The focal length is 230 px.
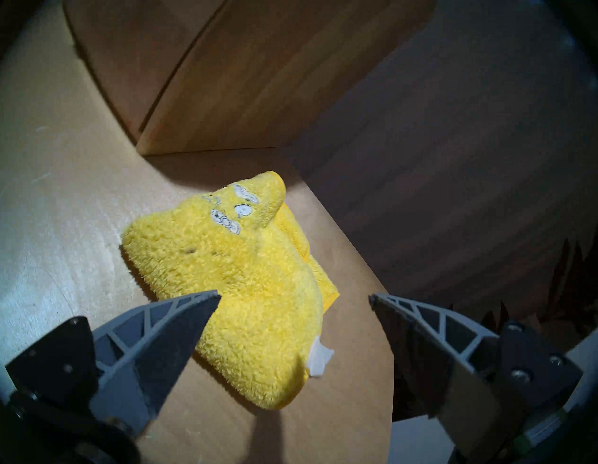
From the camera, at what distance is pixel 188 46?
14.5cm

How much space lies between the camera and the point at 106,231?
0.15 metres

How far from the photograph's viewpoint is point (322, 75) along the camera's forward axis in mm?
316

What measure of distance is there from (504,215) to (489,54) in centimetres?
64.3

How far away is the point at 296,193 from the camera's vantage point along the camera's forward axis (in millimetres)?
428

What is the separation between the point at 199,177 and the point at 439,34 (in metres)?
1.05

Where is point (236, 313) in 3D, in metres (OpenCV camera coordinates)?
(-0.042, 0.055, 0.153)

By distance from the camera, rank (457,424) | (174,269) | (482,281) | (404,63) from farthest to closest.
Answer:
(482,281)
(404,63)
(174,269)
(457,424)

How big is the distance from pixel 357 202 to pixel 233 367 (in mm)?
964

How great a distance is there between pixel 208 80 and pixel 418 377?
0.792 feet

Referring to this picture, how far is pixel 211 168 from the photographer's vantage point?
0.911ft

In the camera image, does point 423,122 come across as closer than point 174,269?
No

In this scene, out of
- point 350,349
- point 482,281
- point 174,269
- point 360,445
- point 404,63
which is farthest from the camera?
point 482,281

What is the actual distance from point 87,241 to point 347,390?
28.2cm

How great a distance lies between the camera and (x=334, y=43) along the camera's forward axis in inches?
9.98

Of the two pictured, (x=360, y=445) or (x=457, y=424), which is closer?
(x=457, y=424)

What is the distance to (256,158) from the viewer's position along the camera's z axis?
38.6 centimetres

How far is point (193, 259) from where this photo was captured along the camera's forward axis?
0.15 meters

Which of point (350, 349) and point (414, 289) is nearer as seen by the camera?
point (350, 349)

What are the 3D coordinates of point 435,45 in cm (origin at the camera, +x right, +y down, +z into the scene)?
(52.0, -70.6, 72.3)

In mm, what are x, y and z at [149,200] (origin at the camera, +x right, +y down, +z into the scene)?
(-130, -27, 188)

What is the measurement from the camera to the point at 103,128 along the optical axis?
181mm

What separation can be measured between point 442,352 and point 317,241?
1.072ft
